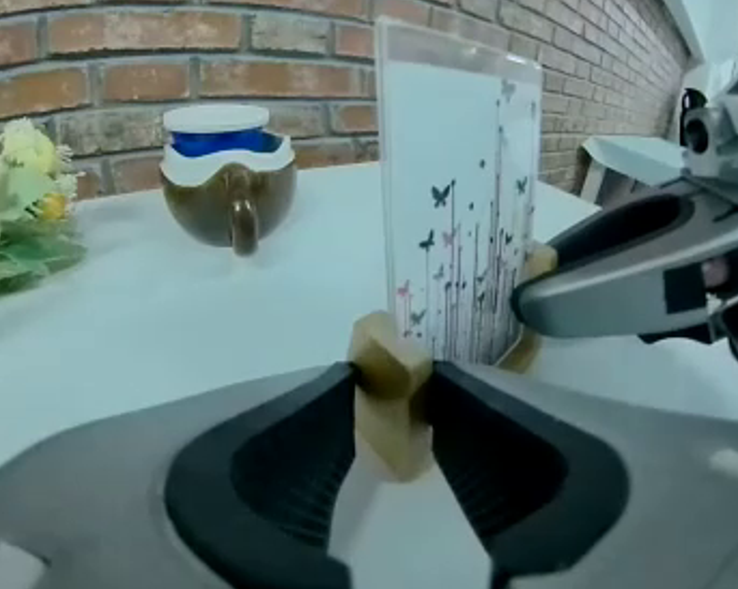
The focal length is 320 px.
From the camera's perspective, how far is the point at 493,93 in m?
0.088

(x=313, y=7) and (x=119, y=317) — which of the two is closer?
(x=119, y=317)

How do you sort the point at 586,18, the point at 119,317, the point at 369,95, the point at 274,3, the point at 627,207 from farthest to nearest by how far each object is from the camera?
the point at 586,18 > the point at 369,95 > the point at 274,3 > the point at 119,317 > the point at 627,207

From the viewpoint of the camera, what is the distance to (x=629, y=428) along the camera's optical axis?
0.206ft

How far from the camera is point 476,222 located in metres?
0.105

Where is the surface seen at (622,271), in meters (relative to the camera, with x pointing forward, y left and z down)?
(0.093, -0.086, -0.003)

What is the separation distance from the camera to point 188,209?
0.195m

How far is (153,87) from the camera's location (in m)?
0.297

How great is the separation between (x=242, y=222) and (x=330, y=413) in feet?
0.389

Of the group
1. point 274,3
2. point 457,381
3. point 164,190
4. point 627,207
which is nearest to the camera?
point 457,381

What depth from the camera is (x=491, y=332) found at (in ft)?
0.446

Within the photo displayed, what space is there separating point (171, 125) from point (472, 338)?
0.215 m

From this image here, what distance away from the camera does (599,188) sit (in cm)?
99.2

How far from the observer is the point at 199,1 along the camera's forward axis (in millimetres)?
256

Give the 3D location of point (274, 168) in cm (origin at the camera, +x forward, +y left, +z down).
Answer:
(19.8, 6.4, -8.0)

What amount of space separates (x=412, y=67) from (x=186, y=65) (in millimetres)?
376

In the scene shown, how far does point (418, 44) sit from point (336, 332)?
140 mm

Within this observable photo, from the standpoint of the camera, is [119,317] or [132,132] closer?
[119,317]

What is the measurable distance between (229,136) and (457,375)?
0.611 ft

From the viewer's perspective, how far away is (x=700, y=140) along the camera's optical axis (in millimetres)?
98

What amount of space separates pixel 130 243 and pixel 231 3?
0.309m

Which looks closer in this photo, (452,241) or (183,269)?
(452,241)

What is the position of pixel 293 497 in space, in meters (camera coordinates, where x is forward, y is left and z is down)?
(0.086, 0.021, 0.055)
